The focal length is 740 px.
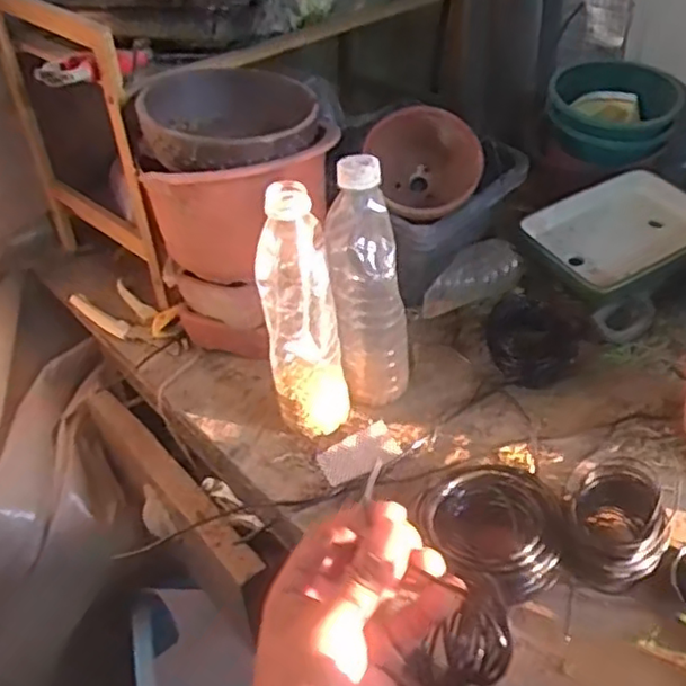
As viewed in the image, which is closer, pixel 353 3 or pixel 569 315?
pixel 569 315

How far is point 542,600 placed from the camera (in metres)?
0.47

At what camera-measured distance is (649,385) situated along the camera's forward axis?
0.63 m

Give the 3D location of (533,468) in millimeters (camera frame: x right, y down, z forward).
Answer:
(148, 97, 566)

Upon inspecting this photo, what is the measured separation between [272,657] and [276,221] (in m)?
0.30

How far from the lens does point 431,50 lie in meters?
1.01

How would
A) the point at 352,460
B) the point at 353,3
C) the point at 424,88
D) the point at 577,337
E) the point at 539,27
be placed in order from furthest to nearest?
the point at 424,88 → the point at 539,27 → the point at 353,3 → the point at 577,337 → the point at 352,460

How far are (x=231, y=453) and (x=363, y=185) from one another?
9.37 inches

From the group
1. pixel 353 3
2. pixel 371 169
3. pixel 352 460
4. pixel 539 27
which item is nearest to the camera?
pixel 371 169

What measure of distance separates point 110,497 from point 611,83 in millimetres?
693

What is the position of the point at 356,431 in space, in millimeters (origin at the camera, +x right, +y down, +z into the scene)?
(12, 75, 614)

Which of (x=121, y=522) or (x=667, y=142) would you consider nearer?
(x=121, y=522)

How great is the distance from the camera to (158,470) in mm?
677

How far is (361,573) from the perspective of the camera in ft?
1.12

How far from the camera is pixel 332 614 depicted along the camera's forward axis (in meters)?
0.33

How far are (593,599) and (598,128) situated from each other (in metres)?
0.53

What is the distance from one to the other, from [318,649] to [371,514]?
0.07m

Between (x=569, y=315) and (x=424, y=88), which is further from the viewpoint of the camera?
(x=424, y=88)

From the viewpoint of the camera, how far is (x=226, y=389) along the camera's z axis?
665mm

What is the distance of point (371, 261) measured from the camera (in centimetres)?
55.6

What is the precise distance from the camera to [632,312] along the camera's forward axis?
27.35 inches

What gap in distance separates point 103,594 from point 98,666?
0.13m

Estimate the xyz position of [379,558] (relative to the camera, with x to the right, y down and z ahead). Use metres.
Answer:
(0.017, 0.100, 0.340)
